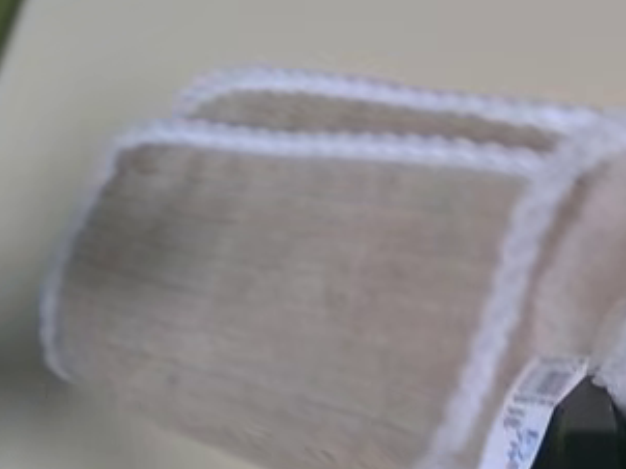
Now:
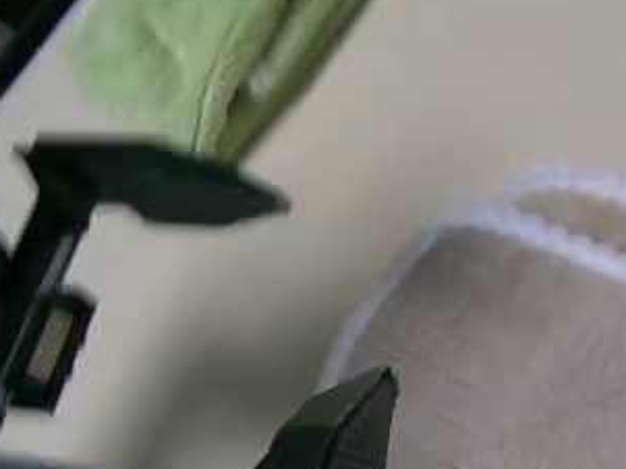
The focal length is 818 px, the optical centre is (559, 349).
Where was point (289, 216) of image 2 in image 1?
out of view
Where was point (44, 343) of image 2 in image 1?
out of view
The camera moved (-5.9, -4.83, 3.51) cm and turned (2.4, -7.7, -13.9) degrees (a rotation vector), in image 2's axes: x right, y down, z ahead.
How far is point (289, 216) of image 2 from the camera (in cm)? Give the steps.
Same point in image 1: out of view, so can't triangulate
Depth by eye ≈ 36.1 cm
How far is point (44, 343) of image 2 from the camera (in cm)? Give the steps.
Same point in image 1: out of view, so can't triangulate
Depth by eye ≈ 23.4 cm
